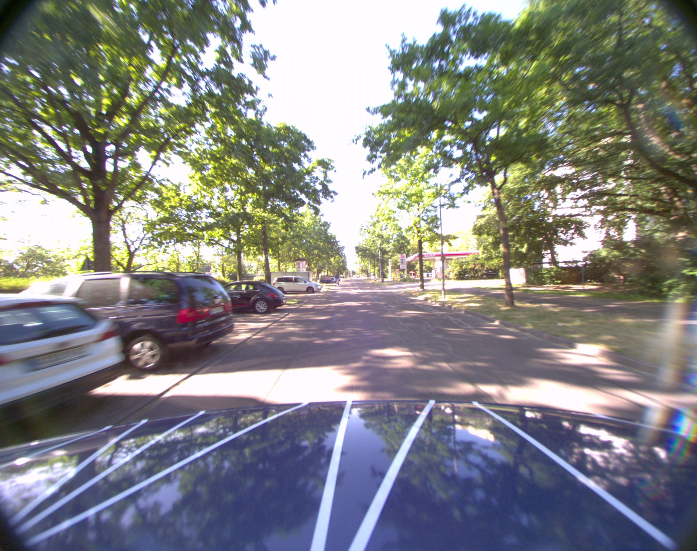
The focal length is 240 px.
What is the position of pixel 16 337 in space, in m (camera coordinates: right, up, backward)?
(-3.32, -0.59, -2.44)

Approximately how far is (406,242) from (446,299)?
31.4 metres

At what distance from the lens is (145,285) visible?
172 inches

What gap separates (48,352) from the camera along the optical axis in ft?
8.35

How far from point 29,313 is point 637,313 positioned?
1371cm

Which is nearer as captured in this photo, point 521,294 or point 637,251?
point 637,251

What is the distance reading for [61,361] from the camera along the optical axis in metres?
2.62

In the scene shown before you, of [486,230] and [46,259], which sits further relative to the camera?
[46,259]

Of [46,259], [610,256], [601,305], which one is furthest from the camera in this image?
[46,259]

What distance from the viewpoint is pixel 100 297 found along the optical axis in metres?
4.27

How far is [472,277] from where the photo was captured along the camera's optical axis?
3678 cm

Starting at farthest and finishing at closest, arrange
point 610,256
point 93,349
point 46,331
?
1. point 610,256
2. point 93,349
3. point 46,331

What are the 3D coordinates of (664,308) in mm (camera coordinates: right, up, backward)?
(10605, -1021, -8240)

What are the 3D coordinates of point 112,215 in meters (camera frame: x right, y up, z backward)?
(-9.13, 2.39, -9.41)

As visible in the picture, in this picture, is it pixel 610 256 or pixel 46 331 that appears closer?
pixel 46 331

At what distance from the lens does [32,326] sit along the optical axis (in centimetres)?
259

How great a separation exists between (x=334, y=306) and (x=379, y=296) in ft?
20.0

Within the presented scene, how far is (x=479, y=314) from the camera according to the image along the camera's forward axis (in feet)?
31.4

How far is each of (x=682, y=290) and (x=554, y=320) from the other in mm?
7199

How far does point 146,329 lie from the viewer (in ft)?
13.5

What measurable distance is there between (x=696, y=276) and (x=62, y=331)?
56.8 feet

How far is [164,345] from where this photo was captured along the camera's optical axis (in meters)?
4.17

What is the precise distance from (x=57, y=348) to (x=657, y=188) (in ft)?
79.7
